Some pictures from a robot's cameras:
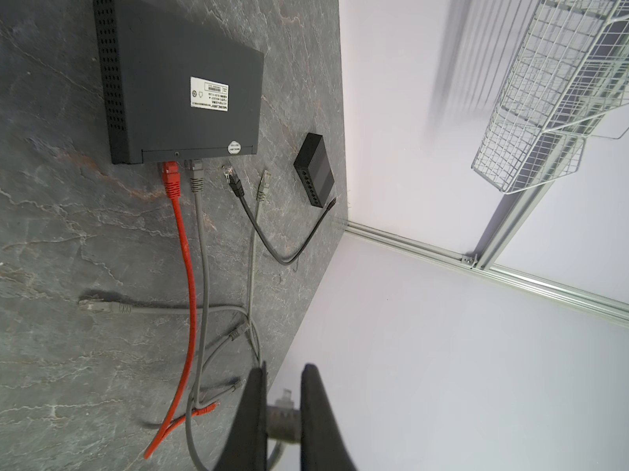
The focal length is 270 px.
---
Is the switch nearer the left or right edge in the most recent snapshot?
left
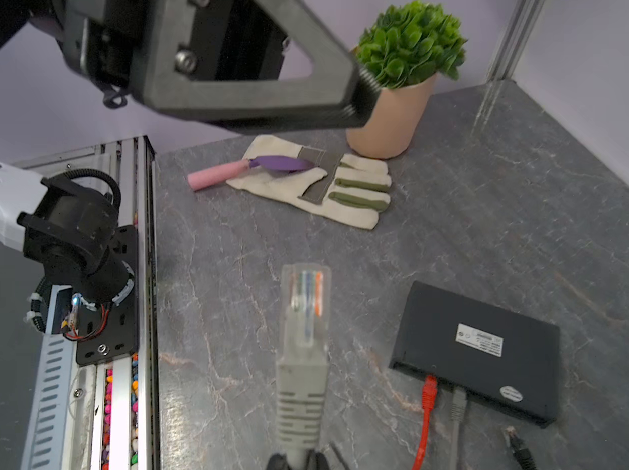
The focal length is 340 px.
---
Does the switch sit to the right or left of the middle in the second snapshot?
right
